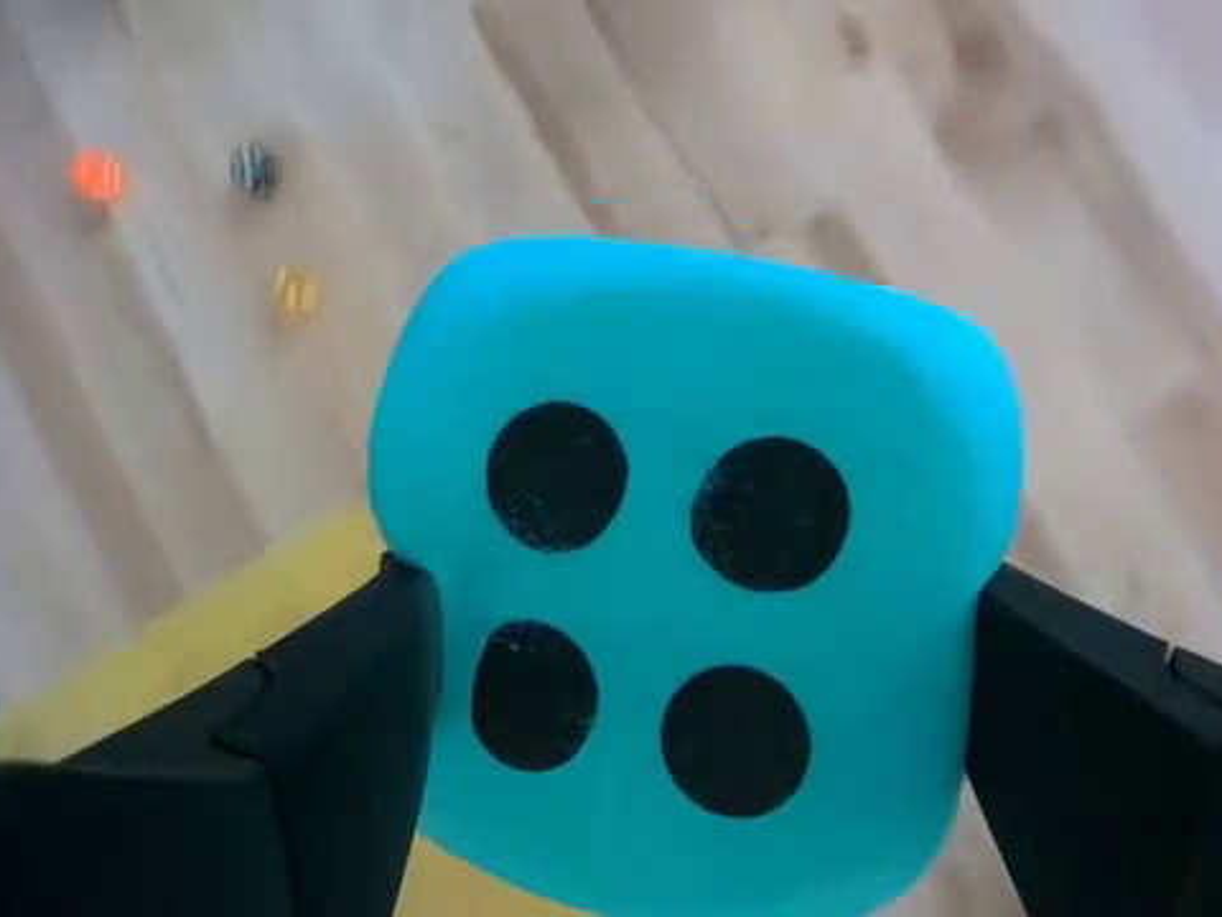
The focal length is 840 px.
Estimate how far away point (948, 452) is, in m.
0.09
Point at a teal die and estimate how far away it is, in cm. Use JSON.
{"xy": [696, 574], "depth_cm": 9.3}
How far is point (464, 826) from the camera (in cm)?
9.8
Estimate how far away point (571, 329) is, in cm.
9.3
